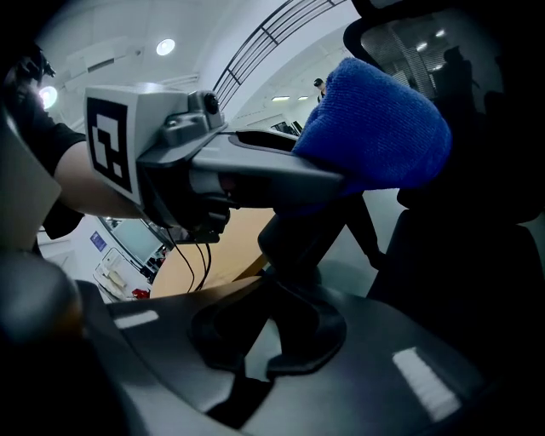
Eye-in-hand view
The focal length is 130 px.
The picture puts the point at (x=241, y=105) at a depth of 3.06m.
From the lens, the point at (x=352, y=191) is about 0.11m away.
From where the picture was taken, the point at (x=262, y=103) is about 3.58m away.
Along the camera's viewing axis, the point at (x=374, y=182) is 0.10m out.
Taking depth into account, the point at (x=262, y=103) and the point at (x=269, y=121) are 2.14m apart.
